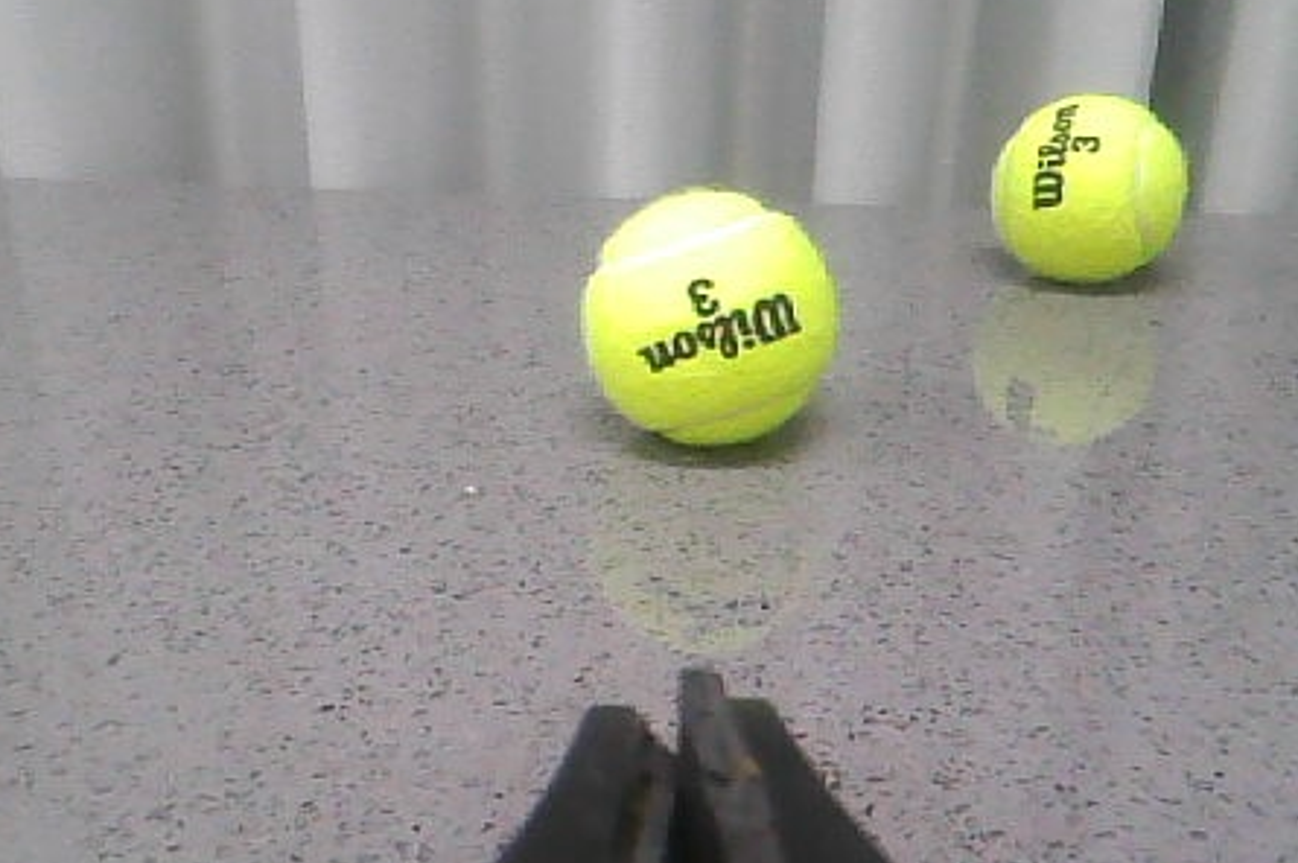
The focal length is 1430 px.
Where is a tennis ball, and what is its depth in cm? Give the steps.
Location: (710, 295)
Endpoints: (657, 434), (761, 205)
Span in pixels = √((761 − 657)² + (434 − 205)²) = 252 px
Actual span ≈ 6.5 cm
Distance = focal length × actual span / span in pixels = 1430 × 6.5 / 252 = 36.9 cm
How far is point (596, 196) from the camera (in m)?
0.663
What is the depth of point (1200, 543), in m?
0.343
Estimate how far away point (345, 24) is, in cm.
64.2
